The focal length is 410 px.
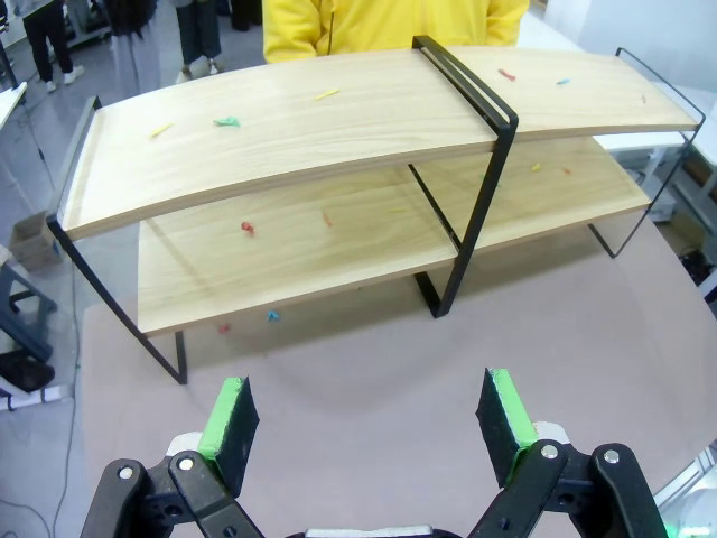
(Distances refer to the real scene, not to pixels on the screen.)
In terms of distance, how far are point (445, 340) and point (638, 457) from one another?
1.255 feet

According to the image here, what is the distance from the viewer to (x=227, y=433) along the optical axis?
11.0cm

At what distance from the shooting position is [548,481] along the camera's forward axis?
0.261 feet

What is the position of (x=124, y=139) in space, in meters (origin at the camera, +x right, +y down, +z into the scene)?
(-0.233, -0.135, 0.345)

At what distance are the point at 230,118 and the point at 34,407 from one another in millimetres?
1527

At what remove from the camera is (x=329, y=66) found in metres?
0.413

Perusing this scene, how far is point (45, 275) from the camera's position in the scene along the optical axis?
1479 millimetres

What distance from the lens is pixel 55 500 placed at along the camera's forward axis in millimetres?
967

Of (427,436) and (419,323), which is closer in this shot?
(427,436)

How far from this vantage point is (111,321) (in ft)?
1.979

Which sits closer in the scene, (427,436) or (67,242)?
(67,242)

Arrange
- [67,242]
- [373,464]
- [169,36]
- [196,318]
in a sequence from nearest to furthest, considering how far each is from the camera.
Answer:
[67,242], [196,318], [373,464], [169,36]

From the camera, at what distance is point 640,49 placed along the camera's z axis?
1439 mm

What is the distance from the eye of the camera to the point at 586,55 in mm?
506

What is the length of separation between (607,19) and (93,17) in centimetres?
409.6

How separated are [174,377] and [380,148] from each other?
42.0 cm

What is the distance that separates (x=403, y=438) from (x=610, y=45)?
1930mm

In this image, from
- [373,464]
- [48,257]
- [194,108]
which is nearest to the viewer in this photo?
[194,108]

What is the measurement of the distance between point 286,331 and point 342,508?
10.74 inches

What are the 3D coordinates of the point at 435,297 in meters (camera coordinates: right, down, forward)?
(0.122, 0.036, 0.638)

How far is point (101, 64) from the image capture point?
2615 millimetres

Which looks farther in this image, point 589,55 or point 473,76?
point 589,55

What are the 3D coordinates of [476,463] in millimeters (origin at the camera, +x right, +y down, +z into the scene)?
(162, 258, 501)
